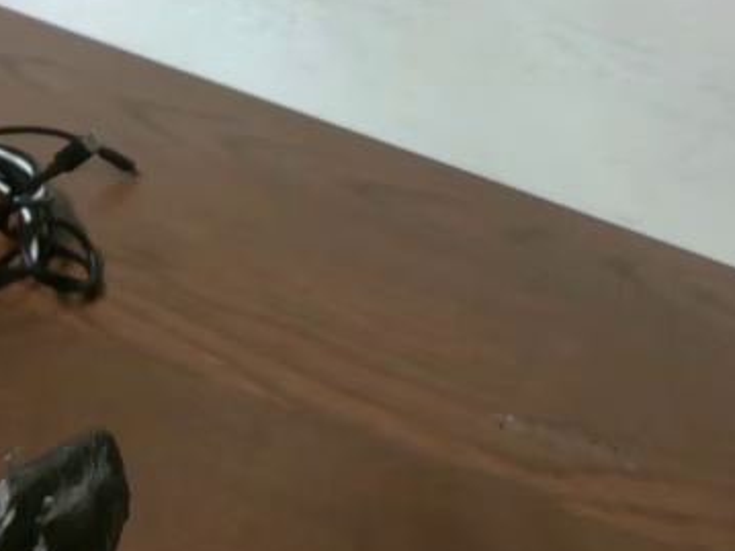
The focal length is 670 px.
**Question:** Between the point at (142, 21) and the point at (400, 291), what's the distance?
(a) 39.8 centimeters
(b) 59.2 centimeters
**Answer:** (a) 39.8 centimeters

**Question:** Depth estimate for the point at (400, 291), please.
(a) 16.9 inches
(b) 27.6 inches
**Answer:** (a) 16.9 inches

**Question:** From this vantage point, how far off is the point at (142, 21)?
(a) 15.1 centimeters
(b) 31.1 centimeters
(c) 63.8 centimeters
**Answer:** (c) 63.8 centimeters

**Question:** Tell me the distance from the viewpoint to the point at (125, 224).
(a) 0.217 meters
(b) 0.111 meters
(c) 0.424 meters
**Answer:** (c) 0.424 meters

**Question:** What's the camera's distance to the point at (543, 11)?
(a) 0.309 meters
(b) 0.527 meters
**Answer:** (b) 0.527 meters

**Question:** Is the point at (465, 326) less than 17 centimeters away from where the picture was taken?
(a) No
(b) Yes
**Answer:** (a) No

